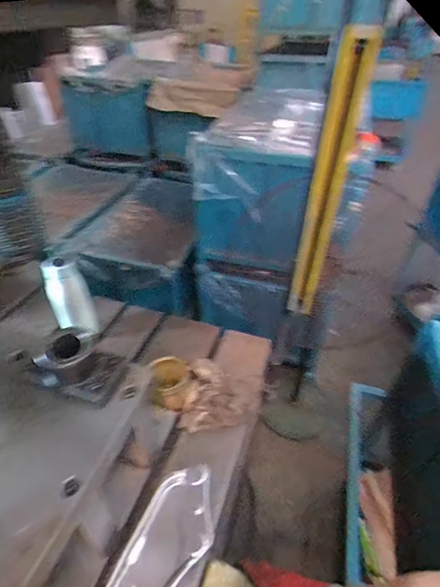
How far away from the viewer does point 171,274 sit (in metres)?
2.175

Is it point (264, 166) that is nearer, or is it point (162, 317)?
point (162, 317)

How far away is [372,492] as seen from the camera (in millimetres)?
1397

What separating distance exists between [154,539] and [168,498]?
59mm

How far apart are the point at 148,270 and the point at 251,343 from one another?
1488mm

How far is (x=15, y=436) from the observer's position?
1.443 feet

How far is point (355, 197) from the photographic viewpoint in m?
1.376

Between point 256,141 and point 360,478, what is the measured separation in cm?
157.8

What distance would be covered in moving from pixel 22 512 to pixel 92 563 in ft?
0.527

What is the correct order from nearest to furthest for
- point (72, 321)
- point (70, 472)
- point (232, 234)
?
point (70, 472)
point (72, 321)
point (232, 234)

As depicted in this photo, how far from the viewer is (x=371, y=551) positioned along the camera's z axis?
1.297 meters

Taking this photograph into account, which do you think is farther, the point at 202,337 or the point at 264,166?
the point at 264,166

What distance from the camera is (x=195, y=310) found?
227.8 cm

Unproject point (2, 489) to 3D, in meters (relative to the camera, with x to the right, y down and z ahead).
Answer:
(-0.260, 0.234, 0.410)

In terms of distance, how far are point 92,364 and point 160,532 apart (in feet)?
0.968

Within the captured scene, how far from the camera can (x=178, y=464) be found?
2.158ft

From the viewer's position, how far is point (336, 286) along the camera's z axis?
150.1cm

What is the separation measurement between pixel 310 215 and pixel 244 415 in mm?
431

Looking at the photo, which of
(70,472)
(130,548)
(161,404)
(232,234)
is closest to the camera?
(70,472)

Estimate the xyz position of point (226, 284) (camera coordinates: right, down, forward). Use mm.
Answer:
(39, -53, 2056)

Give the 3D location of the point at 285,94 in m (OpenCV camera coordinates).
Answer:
(0.391, -1.187, 2.046)

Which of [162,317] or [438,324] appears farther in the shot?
[438,324]

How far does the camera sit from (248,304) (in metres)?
2.026
